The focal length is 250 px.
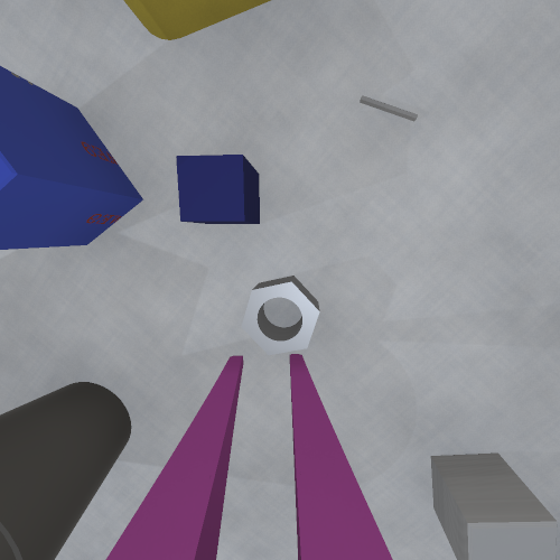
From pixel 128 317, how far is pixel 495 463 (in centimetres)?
25.0

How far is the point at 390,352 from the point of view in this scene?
15.4cm

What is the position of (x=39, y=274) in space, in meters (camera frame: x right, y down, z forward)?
(-0.160, -0.004, 0.172)

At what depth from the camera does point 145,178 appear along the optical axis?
152mm

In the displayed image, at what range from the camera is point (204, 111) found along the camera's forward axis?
140 mm

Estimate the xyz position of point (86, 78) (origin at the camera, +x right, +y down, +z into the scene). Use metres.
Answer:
(-0.111, -0.116, 0.145)

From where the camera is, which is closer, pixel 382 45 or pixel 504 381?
pixel 382 45

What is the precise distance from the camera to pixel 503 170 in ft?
0.419

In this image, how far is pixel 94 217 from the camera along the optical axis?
0.140 meters

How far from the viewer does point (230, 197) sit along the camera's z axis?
112mm

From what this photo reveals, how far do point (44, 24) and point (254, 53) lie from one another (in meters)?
0.122

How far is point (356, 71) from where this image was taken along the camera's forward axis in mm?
127

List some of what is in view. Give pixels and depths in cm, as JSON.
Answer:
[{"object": "nut", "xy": [273, 333], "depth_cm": 14.8}, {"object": "cup", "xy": [40, 478], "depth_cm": 12.2}, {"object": "box", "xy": [39, 168], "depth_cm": 9.8}, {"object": "block", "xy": [217, 189], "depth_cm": 11.2}]

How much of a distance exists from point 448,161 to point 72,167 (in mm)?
186

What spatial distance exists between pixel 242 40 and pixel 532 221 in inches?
7.30

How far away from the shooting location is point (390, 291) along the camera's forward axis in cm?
14.7
